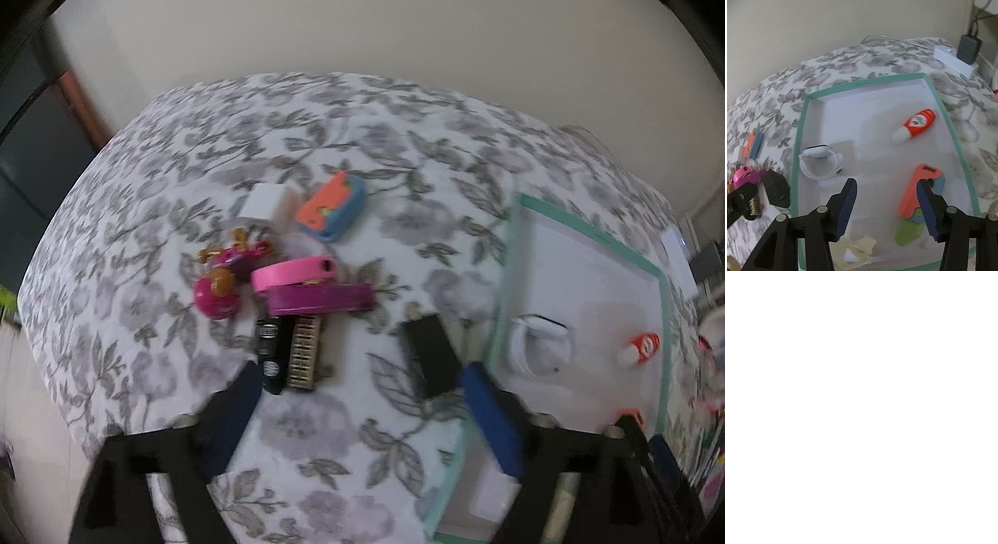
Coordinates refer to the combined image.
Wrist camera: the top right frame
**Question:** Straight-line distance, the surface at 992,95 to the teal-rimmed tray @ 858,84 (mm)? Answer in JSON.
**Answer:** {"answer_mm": 292}

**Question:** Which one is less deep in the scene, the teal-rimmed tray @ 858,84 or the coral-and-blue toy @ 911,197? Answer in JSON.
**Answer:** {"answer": "coral-and-blue toy"}

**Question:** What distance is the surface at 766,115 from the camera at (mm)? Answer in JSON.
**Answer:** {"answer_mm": 327}

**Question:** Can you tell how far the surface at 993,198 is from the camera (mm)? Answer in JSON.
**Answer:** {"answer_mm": 131}

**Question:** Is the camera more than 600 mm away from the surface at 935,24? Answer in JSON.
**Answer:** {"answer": false}

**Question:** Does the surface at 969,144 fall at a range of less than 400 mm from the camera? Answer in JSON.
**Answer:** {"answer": true}

